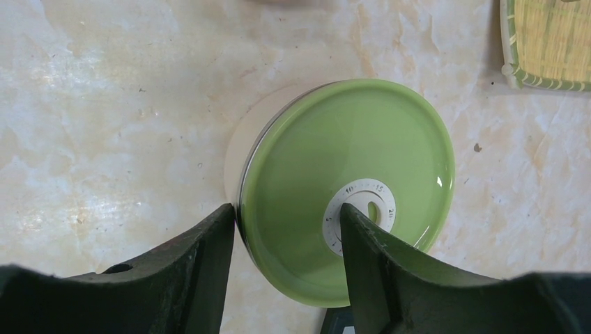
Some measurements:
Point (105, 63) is 0 mm above the work surface.
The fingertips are 57 mm off the work surface.
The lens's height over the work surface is 189 mm.
